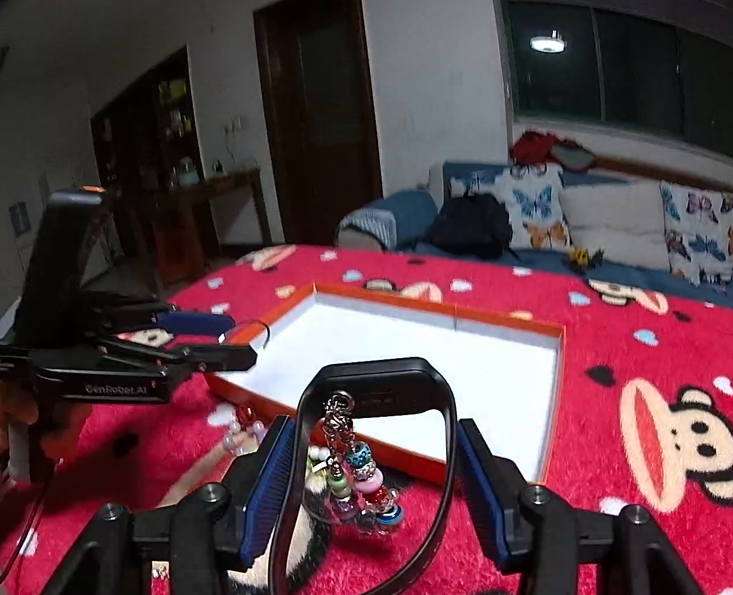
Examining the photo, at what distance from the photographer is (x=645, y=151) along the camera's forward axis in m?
1.707

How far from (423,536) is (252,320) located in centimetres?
34.8

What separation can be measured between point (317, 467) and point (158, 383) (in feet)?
0.424

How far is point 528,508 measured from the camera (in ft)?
0.213

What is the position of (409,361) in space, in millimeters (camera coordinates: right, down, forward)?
(15, 23, 124)

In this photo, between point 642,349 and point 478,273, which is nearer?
point 642,349

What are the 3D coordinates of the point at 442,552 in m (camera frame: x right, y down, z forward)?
(0.044, 0.148, 0.166)

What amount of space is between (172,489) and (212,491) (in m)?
0.206

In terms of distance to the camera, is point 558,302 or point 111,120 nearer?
point 558,302

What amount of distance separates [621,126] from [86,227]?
2.896 m

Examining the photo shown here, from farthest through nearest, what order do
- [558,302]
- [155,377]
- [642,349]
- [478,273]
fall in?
[478,273] → [558,302] → [642,349] → [155,377]

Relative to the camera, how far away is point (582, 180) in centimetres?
152.3

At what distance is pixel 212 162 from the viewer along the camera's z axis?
107.14 inches

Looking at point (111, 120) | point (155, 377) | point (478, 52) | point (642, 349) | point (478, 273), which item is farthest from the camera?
point (111, 120)

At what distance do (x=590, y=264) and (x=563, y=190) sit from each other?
0.448m

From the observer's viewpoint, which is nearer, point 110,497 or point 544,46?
point 110,497

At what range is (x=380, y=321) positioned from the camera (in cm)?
40.5

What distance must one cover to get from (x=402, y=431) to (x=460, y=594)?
0.135m

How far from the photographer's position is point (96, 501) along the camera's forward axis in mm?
194

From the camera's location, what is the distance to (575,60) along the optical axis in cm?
181.1

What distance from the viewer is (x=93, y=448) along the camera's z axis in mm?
249

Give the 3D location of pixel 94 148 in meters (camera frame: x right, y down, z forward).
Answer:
(-3.566, -2.071, 3.389)

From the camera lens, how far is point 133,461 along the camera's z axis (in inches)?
9.35
